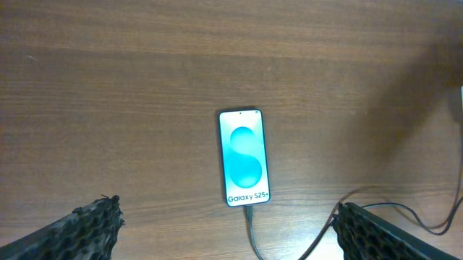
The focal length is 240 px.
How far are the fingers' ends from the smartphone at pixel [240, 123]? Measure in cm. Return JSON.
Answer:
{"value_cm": 30.5}
